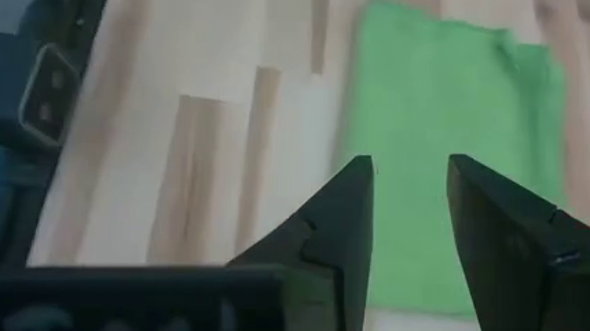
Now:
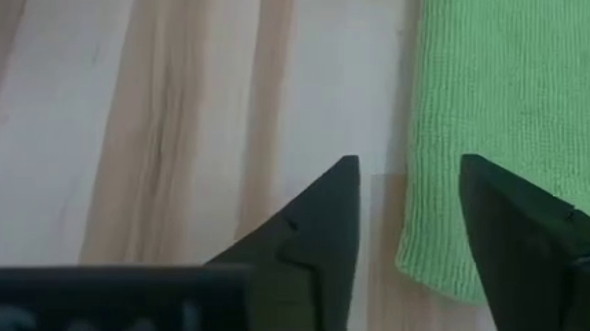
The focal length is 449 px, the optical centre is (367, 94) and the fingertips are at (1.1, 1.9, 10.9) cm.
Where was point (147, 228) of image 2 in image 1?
[182, 258]
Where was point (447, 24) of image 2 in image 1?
[363, 139]
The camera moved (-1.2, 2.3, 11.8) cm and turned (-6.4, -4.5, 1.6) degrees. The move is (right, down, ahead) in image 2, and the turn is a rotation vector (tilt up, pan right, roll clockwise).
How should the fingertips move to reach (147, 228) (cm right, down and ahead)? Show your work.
In image 1: (182, 258)
Lens distortion: small
Without the rotation = (182, 258) rotated by (6.4, 4.5, -1.6) degrees = (231, 204)
Parallax in x = 231 − 147 = 84 px
Pixels from centre = 231 − 367 = -136 px
Depth = (focal length × move right − pixels from centre × move ahead) ÷ parallax = (449 × (-1.2) − (-136) × 11.8) ÷ 84 = (-538.8 − (-1604.8)) ÷ 84 = 1066 ÷ 84 = 12.7 cm
Right of the camera = (x − centre x) × depth ÷ focal length = (147 − 367) × 12.7 ÷ 449 = -6.2 cm
Down from the camera = (y − centre y) × depth ÷ focal length = (228 − 94) × 12.7 ÷ 449 = 3.8 cm
From the fingertips = (right, down, depth) − fingertips = (-6.2, 3.8, 12.7) − (1.1, 1.9, 10.9) = (-7.3, 1.9, 1.8) cm
Would closing now pinch that exact spot? no
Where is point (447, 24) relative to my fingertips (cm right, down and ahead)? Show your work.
In image 1: (363, 139)
Lens distortion: small
Without the rotation = (363, 139) rotated by (6.4, 4.5, -1.6) degrees = (399, 88)
Parallax in y = 88 − 24 = 64 px
Pixels from centre = 88 − 94 = -6 px
Depth = (focal length × move down − pixels from centre × move ahead) ÷ parallax = (449 × 2.3 − (-6) × 11.8) ÷ 64 = (1032.7 − (-70.8)) ÷ 64 = 1103.5 ÷ 64 = 17.2 cm
Right of the camera = (x − centre x) × depth ÷ focal length = (447 − 367) × 17.2 ÷ 449 = 3.1 cm
Down from the camera = (y − centre y) × depth ÷ focal length = (24 − 94) × 17.2 ÷ 449 = -2.7 cm
From the fingertips = (right, down, depth) − fingertips = (3.1, -2.7, 17.2) − (1.1, 1.9, 10.9) = (2.0, -4.6, 6.3) cm
Would closing now pinch that exact spot? no
